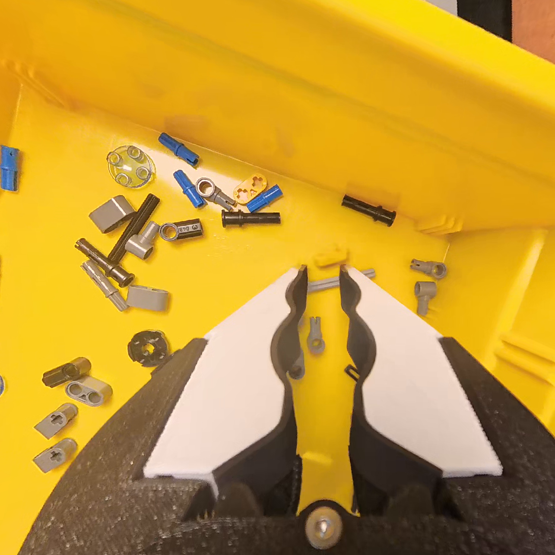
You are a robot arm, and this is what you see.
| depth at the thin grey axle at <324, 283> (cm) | 15 |
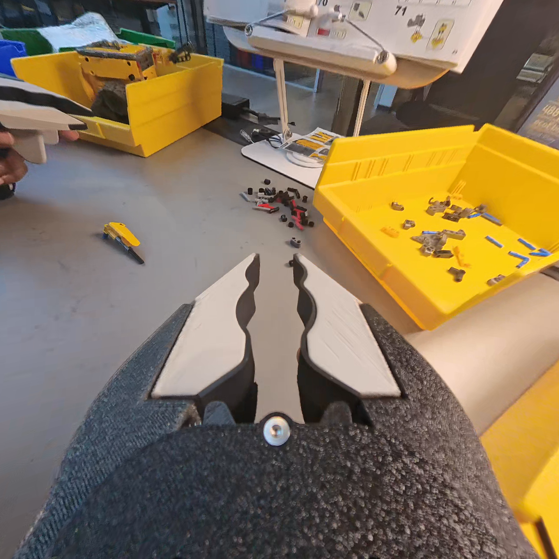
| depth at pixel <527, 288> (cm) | 28 |
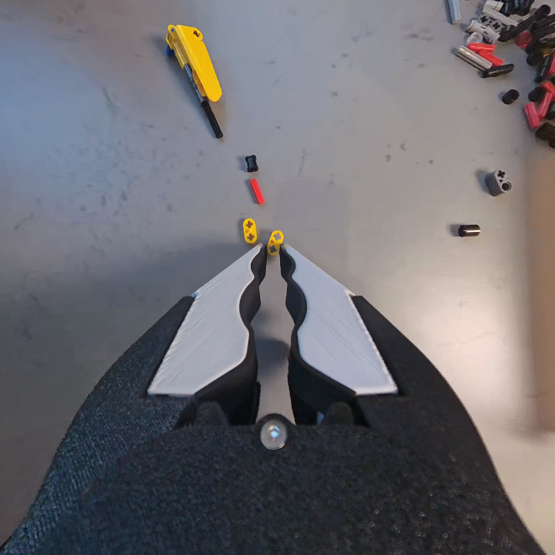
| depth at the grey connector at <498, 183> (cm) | 15 |
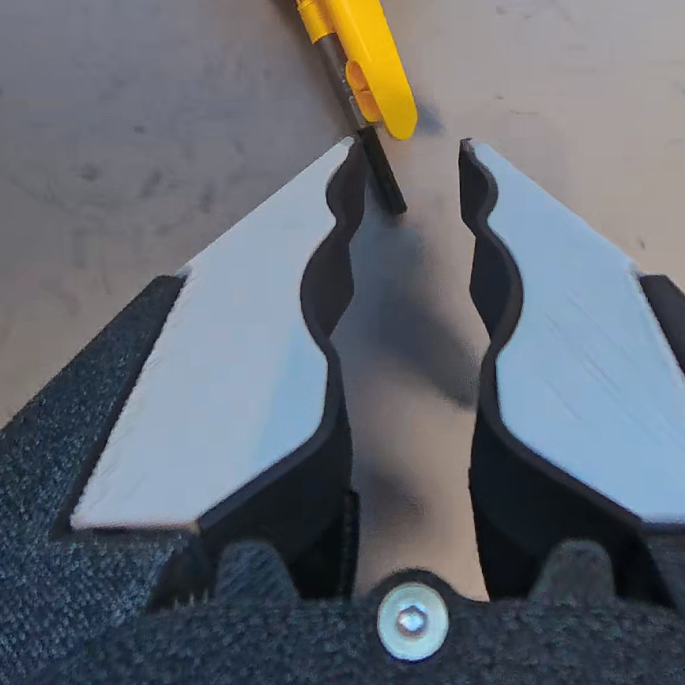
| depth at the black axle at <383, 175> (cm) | 15 |
